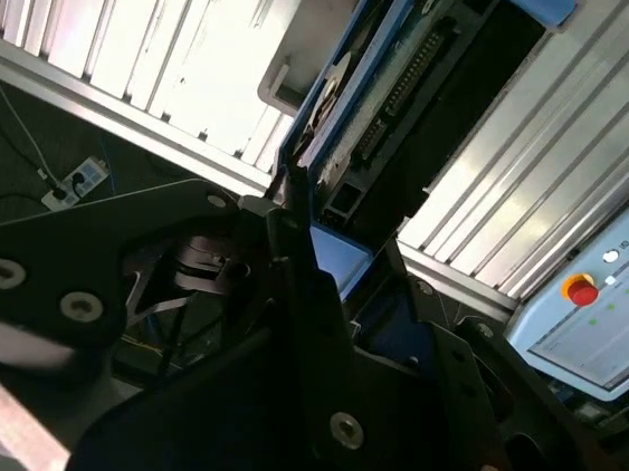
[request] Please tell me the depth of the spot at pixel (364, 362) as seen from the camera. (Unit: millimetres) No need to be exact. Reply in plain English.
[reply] Depth: 88 mm.
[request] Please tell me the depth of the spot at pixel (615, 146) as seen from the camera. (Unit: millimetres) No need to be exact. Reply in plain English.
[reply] Depth: 473 mm.
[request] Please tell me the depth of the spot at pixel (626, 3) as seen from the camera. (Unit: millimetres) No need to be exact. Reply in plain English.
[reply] Depth: 404 mm.
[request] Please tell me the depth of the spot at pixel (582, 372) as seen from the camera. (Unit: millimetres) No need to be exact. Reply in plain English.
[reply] Depth: 603 mm.
